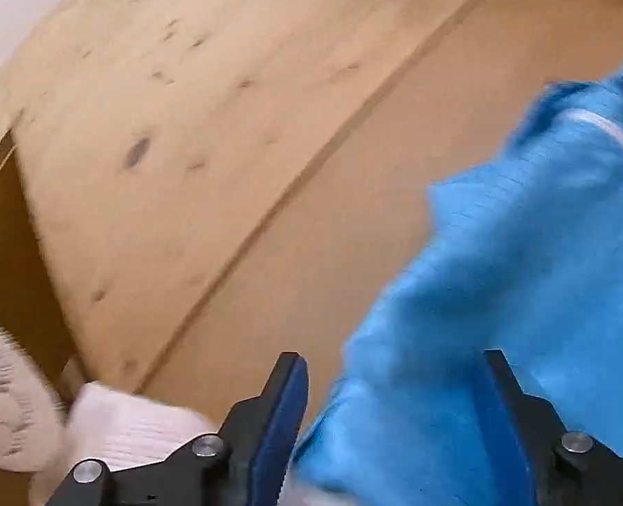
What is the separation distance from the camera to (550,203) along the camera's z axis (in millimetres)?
130

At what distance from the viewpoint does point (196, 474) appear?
72mm

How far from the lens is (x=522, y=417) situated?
0.263 ft

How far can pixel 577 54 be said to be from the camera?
0.705 ft

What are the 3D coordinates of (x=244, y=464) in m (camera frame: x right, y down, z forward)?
(-0.015, 0.043, 0.078)

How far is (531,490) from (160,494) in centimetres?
7.0

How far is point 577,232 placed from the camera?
129mm

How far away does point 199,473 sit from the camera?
0.07 metres

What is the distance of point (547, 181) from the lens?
12.9 centimetres

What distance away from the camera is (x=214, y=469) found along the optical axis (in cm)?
7.5

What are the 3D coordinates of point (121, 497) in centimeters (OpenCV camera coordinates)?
(-4.2, 5.0, 7.1)

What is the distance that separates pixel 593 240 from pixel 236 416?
0.13 meters

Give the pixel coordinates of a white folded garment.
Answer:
[134, 425]

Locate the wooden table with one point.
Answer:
(273, 86)
